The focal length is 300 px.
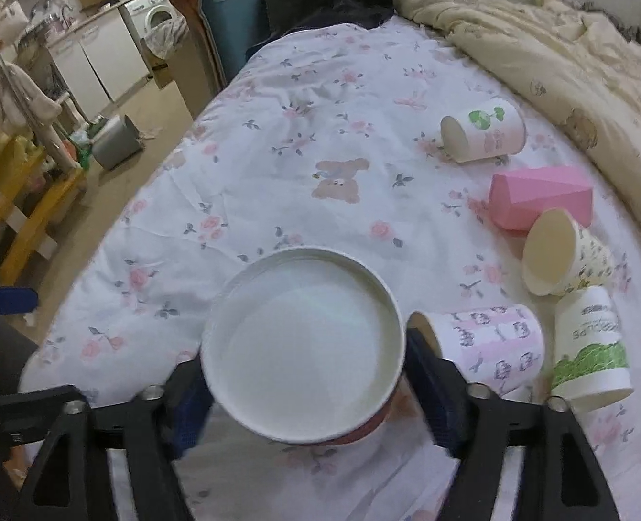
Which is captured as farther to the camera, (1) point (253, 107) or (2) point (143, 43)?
(2) point (143, 43)

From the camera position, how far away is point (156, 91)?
5.305ft

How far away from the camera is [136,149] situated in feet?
3.87

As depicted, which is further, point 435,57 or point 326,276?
point 435,57

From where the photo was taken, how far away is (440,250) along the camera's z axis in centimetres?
22.3

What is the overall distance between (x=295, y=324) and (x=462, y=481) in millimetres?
61

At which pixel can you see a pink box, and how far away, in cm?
(541, 198), 19.0 cm

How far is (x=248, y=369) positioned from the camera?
0.248ft

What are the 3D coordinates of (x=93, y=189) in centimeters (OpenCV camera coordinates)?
(-113.3, -35.1, 112.0)

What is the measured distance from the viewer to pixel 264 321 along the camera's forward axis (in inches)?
3.27

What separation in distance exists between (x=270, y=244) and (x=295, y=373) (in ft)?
0.58

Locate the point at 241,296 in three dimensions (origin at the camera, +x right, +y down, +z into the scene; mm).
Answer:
(-24, 11, 87)

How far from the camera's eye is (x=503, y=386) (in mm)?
123

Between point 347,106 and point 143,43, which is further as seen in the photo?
point 143,43

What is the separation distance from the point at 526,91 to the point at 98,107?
2515mm

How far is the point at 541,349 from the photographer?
0.409ft

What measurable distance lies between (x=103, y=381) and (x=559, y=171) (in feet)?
1.41

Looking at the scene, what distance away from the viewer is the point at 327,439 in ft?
0.21
